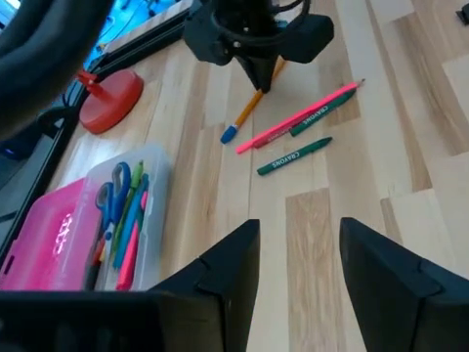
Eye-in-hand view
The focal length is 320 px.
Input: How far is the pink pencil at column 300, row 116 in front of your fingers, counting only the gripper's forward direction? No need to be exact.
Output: Roughly 28 centimeters
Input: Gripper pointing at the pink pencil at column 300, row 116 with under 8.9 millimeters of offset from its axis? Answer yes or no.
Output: No
